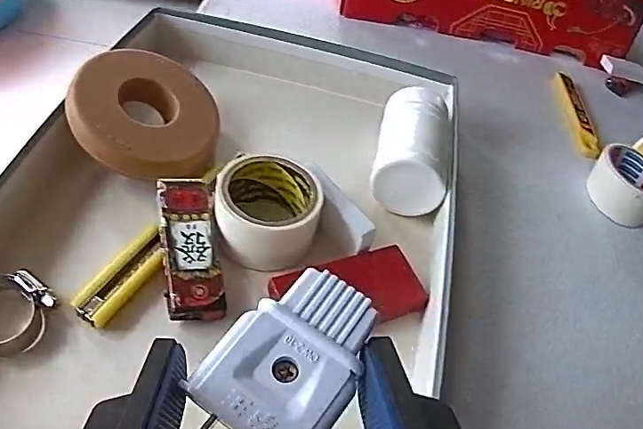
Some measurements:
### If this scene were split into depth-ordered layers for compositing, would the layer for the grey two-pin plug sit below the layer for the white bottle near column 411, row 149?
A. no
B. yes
A.

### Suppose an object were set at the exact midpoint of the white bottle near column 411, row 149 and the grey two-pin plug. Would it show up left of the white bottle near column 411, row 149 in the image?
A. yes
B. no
A.

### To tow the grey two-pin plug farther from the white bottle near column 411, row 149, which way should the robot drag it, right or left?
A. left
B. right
A.

